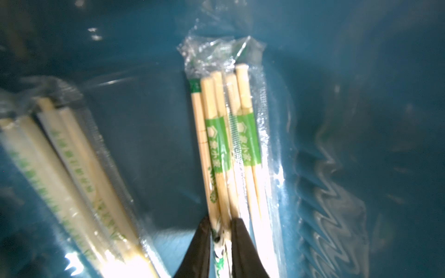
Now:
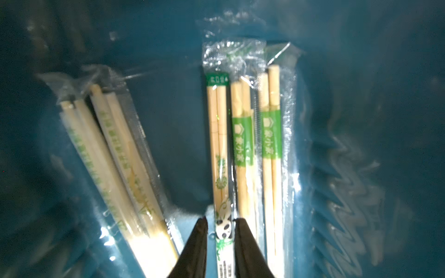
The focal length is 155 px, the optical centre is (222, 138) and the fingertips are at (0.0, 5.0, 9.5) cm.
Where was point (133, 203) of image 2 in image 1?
[102, 229]
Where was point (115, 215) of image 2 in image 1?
[81, 244]
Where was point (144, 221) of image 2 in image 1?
[117, 246]
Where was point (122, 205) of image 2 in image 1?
[88, 232]
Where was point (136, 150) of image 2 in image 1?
[101, 170]
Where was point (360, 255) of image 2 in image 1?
[343, 264]
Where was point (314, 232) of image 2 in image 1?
[302, 241]
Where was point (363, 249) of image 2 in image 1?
[347, 259]
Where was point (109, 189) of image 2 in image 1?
[71, 217]
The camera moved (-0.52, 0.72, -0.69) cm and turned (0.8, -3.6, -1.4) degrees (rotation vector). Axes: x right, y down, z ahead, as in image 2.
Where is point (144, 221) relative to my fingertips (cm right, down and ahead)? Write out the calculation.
Same point in image 1: (117, 246)
Lens distortion: small
Without the rotation = (117, 246) rotated by (-0.8, 3.6, 1.4) degrees = (127, 242)
Shift in y = 242 - 221 = 21 px
Pixels from centre = 242 - 138 = 104 px
Depth = (focal length * move down - pixels from centre * move ahead) / shift = (155 * 0.72 - 104 * (-0.69)) / 21 = (111.6 - (-71.76)) / 21 = 183.36 / 21 = 8.7 cm
Right of the camera ≈ -4.4 cm
Down from the camera ≈ 4.4 cm
Offset = (right, down, depth) - fingertips = (-4.4, 4.4, 8.7) - (0.0, 5.0, 9.5) = (-4.4, -0.6, -0.8) cm
Between the fingers? maybe
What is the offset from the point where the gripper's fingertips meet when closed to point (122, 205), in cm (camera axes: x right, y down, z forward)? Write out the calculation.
Same point in image 1: (88, 232)
Lens distortion: small
Without the rotation = (88, 232) rotated by (-0.8, 3.6, 1.4) degrees = (101, 227)
Shift in y = 227 - 205 = 22 px
Pixels from centre = 227 - 138 = 89 px
Depth = (focal length * move down - pixels from centre * move ahead) / shift = (155 * 0.72 - 89 * (-0.69)) / 22 = (111.6 - (-61.41)) / 22 = 173.01 / 22 = 7.9 cm
Right of the camera ≈ -5.1 cm
Down from the camera ≈ 3.2 cm
Offset = (right, down, depth) - fingertips = (-5.1, 3.2, 7.9) - (0.0, 5.0, 9.5) = (-5.1, -1.8, -1.6) cm
Between the fingers? no
